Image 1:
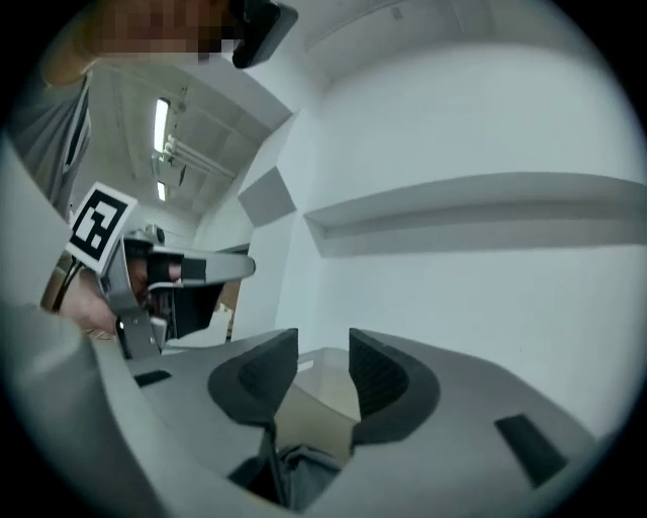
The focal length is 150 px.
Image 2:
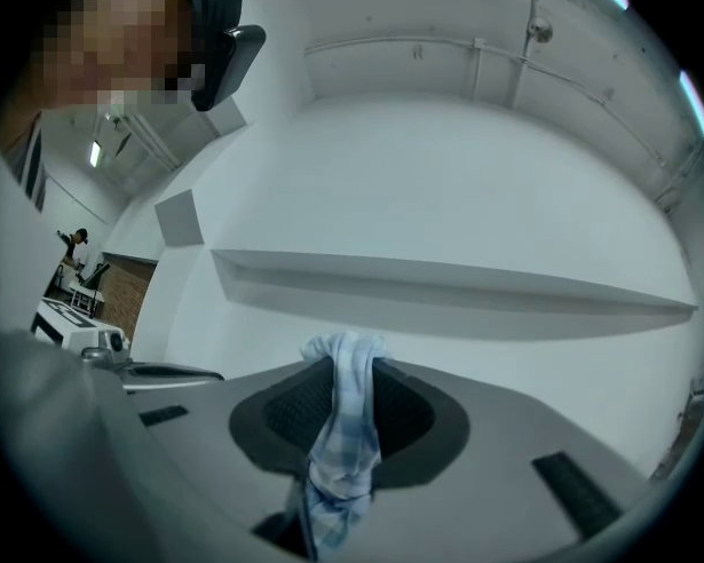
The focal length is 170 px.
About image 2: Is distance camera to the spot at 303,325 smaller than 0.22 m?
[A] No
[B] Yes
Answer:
[A] No
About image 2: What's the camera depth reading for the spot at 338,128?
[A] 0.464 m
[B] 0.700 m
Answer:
[B] 0.700 m
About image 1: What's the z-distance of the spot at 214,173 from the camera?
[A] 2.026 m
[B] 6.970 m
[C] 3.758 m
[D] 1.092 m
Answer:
[A] 2.026 m
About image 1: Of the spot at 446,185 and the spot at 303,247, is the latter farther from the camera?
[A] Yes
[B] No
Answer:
[A] Yes
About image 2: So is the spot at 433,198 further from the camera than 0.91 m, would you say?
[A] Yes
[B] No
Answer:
[B] No
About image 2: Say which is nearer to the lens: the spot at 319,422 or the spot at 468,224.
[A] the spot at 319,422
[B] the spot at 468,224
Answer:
[A] the spot at 319,422
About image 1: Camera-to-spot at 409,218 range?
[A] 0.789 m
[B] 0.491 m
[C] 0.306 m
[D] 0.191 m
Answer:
[B] 0.491 m
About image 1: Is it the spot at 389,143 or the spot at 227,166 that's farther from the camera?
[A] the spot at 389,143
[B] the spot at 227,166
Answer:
[B] the spot at 227,166
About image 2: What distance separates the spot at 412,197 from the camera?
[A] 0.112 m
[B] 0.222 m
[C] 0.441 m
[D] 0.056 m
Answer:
[C] 0.441 m
